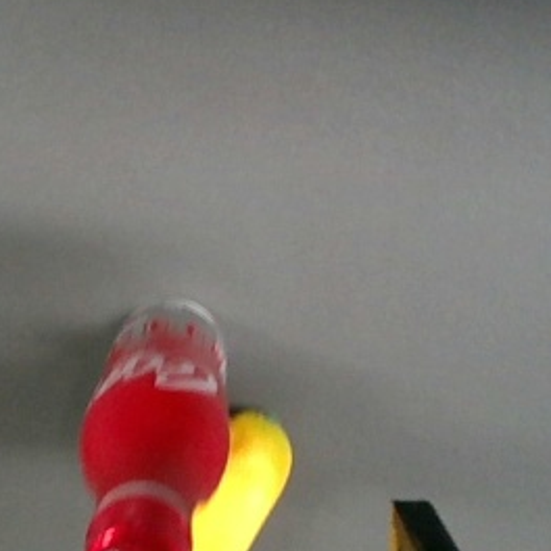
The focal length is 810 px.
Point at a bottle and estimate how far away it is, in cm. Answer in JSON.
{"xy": [155, 437], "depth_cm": 23.9}
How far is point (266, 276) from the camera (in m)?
0.366
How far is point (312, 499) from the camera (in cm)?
38.3
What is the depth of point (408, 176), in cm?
35.9
